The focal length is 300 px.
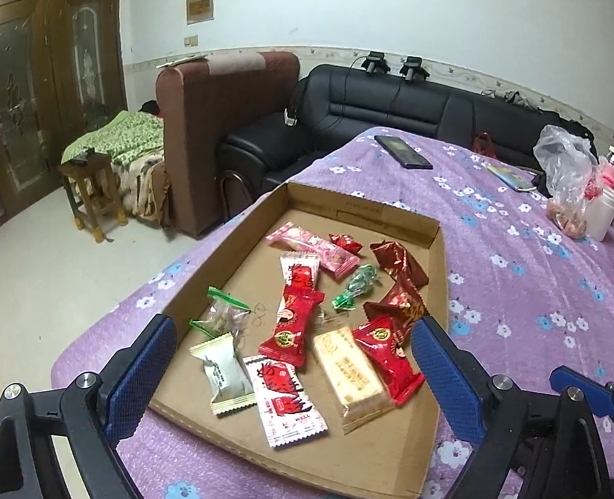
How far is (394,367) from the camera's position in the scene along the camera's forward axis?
20.3 centimetres

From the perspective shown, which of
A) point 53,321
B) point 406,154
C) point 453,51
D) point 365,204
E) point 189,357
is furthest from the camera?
point 453,51

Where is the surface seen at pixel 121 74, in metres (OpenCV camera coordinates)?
(-1.918, -1.818, 2.279)

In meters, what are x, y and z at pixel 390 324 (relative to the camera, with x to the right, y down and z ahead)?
(0.067, 0.060, 0.229)

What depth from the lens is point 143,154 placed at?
1486 millimetres

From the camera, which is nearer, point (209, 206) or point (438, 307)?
point (438, 307)

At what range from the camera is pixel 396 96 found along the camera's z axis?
137.3 cm

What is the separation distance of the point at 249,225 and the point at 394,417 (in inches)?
9.06

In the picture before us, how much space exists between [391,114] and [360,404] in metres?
1.537

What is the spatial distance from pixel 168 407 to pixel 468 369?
183mm

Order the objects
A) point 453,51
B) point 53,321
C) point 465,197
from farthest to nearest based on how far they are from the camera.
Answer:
point 453,51, point 53,321, point 465,197

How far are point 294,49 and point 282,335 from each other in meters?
2.020

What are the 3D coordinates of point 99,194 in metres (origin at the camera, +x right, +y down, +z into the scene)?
(-1.382, -0.357, 1.630)

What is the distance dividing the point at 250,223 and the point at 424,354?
24.7 centimetres

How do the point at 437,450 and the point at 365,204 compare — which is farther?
the point at 365,204

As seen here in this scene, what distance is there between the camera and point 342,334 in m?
0.233

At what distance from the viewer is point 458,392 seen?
7.2cm

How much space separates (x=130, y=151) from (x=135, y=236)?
1.714 feet

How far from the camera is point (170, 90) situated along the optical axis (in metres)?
1.048

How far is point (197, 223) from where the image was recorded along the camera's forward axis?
1501 millimetres

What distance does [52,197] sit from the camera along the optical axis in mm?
1953

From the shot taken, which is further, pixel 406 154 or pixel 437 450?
pixel 406 154

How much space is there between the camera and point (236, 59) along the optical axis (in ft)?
4.007
